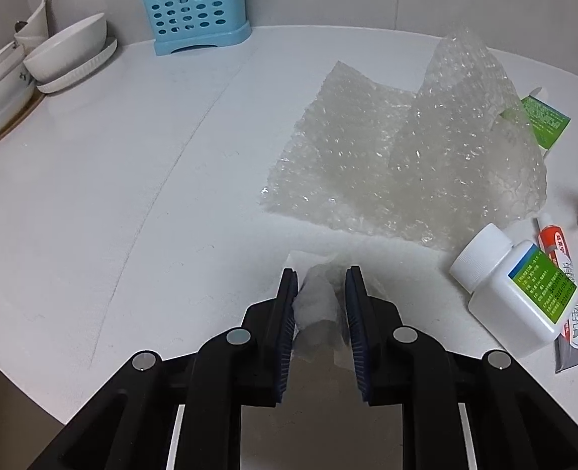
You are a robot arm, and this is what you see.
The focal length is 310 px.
shallower of the spot at (107,26) and the spot at (164,211) = spot at (164,211)
shallower of the spot at (451,335) and the spot at (180,141) = spot at (451,335)
shallower of the spot at (360,234) and the spot at (251,170) = spot at (360,234)
lens-to-spot at (492,28) distance (centimeters) = 32.4
the spot at (164,211) distance from the spot at (251,170) (centimeters) = 7.2
